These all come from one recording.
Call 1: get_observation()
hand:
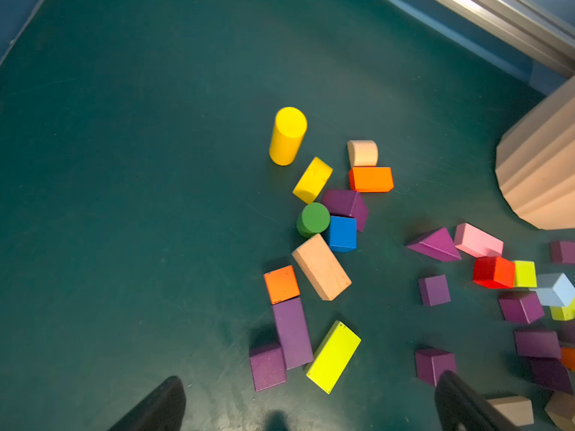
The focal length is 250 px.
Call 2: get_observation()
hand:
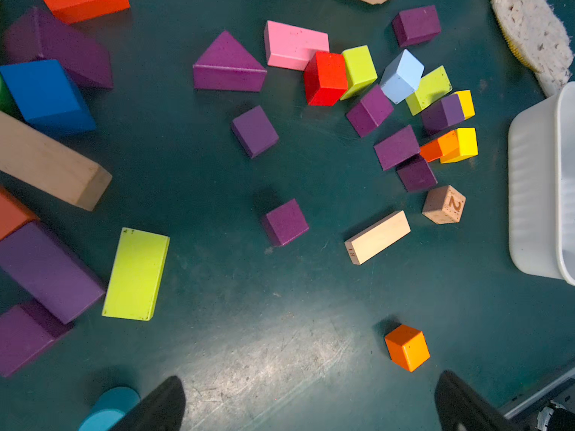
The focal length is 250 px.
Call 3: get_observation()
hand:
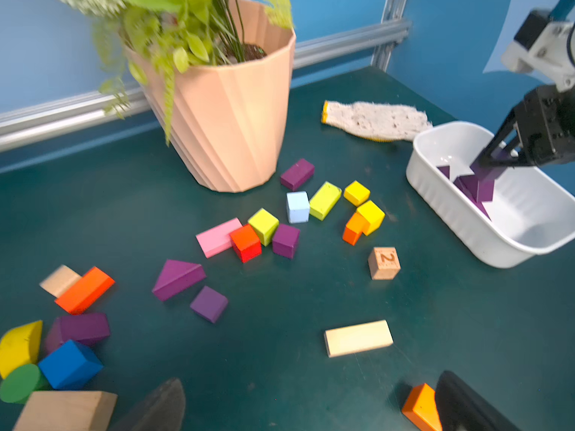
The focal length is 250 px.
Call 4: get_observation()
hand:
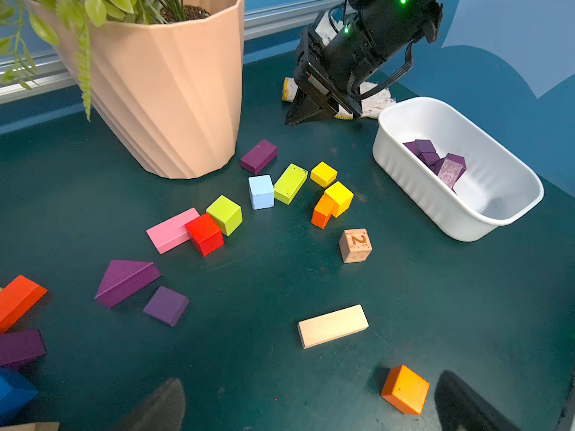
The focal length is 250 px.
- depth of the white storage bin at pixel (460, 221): 32 cm
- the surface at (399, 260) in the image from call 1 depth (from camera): 29 cm
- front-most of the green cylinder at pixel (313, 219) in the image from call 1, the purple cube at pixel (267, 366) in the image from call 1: the purple cube
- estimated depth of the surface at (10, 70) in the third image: 38 cm
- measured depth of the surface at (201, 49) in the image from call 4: 25 cm
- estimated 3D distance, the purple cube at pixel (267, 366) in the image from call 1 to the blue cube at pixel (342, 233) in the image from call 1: 14 cm
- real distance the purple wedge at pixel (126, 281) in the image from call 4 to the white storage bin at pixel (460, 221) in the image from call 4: 40 cm
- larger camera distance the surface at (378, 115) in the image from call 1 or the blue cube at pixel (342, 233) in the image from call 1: the surface at (378, 115) in the image from call 1
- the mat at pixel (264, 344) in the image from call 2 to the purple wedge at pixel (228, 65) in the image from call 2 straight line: 22 cm
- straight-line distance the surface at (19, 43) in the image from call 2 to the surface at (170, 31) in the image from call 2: 9 cm
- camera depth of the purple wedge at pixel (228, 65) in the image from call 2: 21 cm
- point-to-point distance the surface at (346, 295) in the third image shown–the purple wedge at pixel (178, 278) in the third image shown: 20 cm
